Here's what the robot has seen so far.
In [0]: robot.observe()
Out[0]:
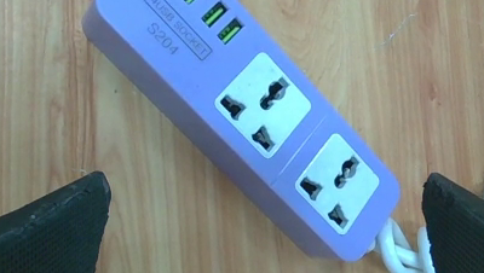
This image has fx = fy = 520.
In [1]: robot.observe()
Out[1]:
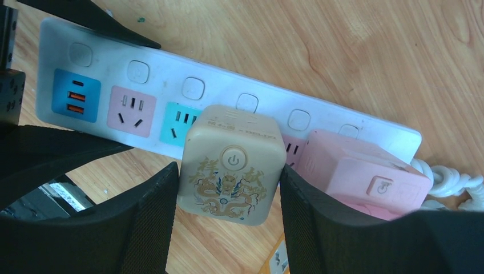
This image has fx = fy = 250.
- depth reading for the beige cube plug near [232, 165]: 13.1 centimetres.
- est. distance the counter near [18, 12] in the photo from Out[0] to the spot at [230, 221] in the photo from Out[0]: 12.5 centimetres.
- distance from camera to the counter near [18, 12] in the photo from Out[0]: 21.3 centimetres.
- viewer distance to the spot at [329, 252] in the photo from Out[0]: 23.0 centimetres.
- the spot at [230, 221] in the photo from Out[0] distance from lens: 24.1 centimetres.
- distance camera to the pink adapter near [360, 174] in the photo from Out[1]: 13.6 centimetres.
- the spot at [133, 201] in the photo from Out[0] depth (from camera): 22.4 centimetres.
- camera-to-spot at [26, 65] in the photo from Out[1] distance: 20.5 centimetres.
